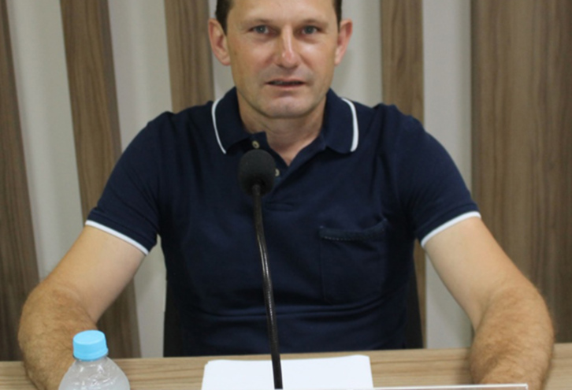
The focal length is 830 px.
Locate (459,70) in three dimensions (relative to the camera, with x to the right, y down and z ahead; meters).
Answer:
(0.43, -0.31, 2.06)

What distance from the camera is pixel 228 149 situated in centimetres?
154

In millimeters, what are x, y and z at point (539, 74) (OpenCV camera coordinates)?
(607, -289, 1991)

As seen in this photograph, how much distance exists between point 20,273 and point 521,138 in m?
1.31

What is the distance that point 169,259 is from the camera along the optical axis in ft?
5.28

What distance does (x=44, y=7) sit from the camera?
6.67 ft

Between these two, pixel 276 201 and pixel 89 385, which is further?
pixel 276 201

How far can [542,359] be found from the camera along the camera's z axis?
1097mm

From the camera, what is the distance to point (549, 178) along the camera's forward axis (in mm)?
2065

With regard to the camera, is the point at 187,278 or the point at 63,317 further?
the point at 187,278

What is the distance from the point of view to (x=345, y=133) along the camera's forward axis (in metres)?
1.56

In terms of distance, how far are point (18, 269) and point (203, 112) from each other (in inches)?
32.0

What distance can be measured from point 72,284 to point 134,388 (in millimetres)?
317

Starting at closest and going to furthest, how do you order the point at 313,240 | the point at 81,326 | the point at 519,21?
the point at 81,326 < the point at 313,240 < the point at 519,21

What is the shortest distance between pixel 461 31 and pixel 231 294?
0.94 metres

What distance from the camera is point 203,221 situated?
1518 mm

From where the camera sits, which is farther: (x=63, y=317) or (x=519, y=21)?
(x=519, y=21)

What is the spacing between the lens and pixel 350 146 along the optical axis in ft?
5.06

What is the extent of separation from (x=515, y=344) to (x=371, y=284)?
17.6 inches

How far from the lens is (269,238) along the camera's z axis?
151cm

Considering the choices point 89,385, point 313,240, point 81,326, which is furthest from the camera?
point 313,240

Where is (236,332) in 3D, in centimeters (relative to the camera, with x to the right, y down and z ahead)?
(-9, 25, 153)

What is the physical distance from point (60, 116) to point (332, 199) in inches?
35.9
